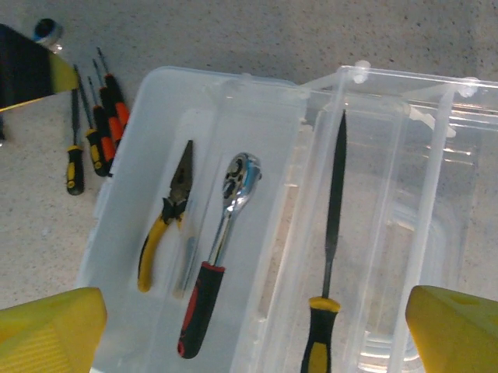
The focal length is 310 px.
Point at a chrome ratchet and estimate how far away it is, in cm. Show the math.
Position in the image: (222, 249)
Edge pixels: (180, 355), (250, 155)
Span in the image = sqrt((250 - 180)^2 + (355 - 155)^2) = 212 px
Real span ≈ 14.7 cm
Distance from the camera = focal length * real span / span in the image = 310 * 14.7 / 212 = 21.5 cm
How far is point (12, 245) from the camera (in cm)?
36.9
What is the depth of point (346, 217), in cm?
28.5
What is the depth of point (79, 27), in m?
0.415
